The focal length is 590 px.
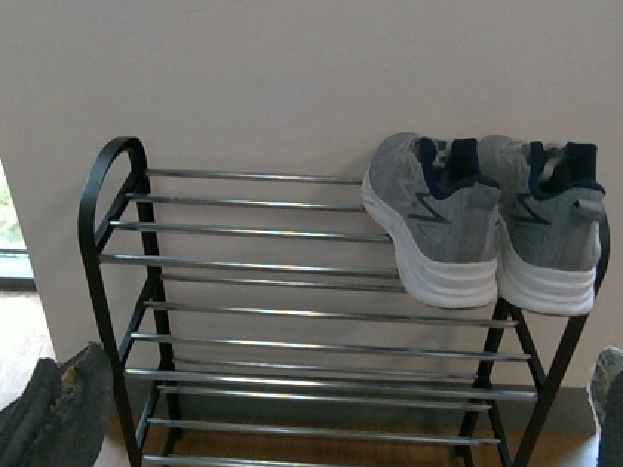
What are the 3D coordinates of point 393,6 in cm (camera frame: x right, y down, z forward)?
(8.1, -22.3, 58.5)

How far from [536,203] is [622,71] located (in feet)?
0.803

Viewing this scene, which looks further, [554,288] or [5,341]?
[5,341]

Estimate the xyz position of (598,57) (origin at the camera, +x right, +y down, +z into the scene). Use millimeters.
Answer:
(291, -179, 608)

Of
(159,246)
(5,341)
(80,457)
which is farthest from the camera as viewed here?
(5,341)

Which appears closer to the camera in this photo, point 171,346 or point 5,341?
point 171,346

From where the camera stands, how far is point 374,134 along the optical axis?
0.656 m

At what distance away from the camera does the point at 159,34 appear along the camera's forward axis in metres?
0.607

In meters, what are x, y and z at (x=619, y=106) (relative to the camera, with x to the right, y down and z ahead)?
(0.325, -0.135, 0.633)

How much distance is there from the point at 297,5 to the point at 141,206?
0.286 meters

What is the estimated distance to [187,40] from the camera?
60.9 centimetres

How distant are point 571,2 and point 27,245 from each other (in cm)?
70.1

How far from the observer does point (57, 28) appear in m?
0.608

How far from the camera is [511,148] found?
0.512 metres

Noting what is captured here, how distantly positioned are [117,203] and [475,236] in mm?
354

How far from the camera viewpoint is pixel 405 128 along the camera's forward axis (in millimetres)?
652

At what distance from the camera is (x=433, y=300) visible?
0.506 m

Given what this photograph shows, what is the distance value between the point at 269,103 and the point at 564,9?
308 mm

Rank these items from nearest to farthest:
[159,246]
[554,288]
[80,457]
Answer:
[80,457]
[554,288]
[159,246]

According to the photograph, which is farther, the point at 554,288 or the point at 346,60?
the point at 346,60

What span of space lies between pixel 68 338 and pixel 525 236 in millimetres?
700

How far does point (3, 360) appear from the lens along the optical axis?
1047 mm

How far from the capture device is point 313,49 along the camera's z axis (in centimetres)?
61.0
